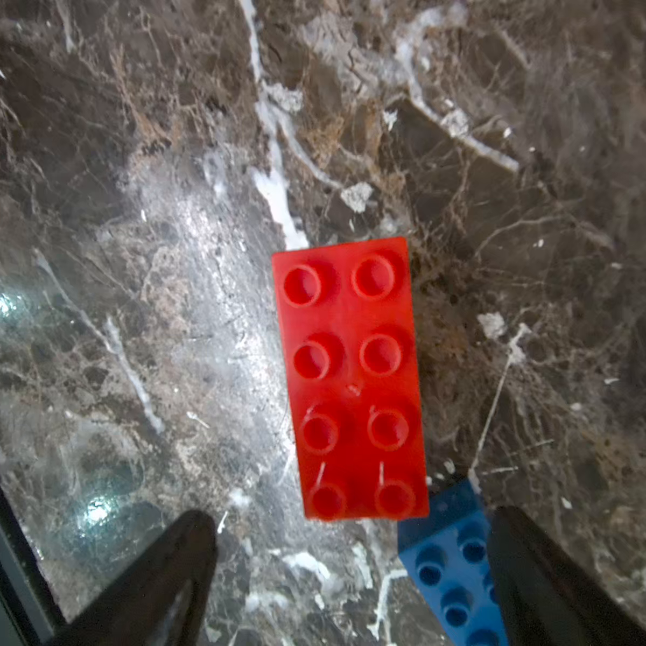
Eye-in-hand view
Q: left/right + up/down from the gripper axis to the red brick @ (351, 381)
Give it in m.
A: 0.001 to the left, then 0.038 up
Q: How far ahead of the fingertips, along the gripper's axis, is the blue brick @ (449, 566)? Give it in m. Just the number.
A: 0.011
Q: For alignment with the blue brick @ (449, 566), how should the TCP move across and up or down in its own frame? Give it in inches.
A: 1.2 to the right, then 1.3 down
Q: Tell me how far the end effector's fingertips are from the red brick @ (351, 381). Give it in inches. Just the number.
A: 1.5
